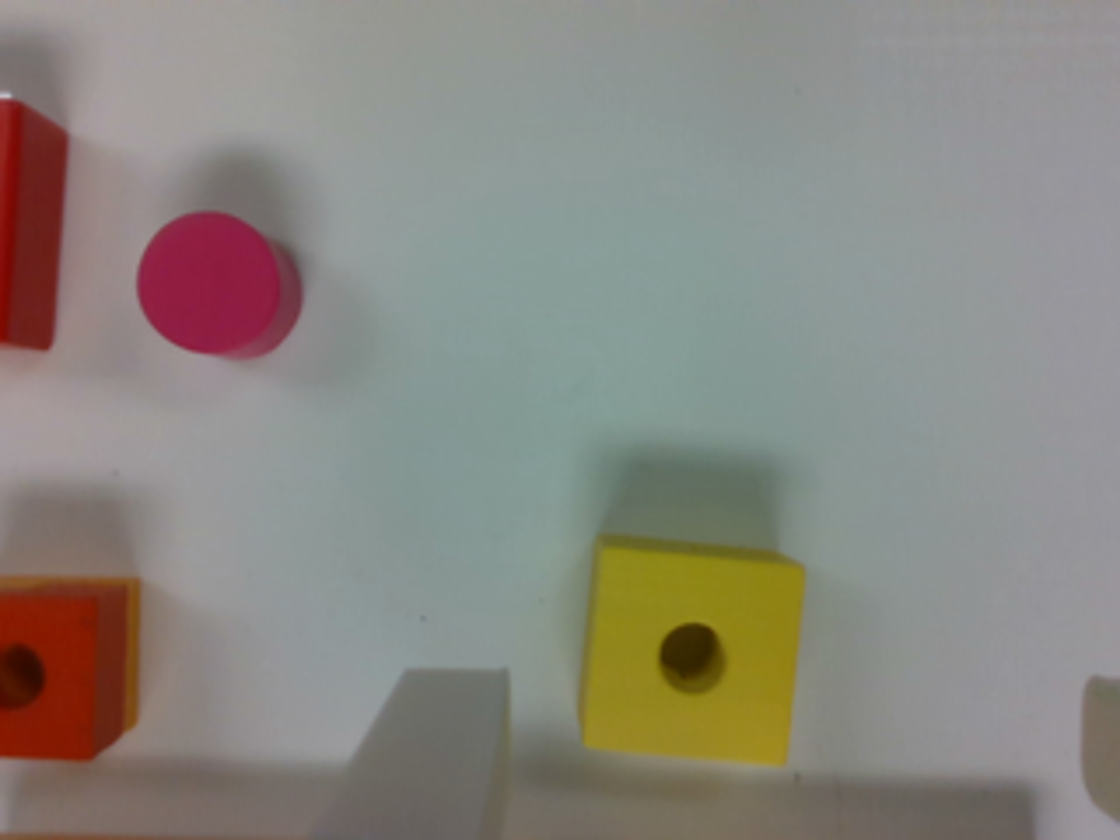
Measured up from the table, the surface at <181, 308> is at 2.3 centimetres.
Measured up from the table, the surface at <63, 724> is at 2.9 centimetres.
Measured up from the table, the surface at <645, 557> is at 3.1 centimetres.
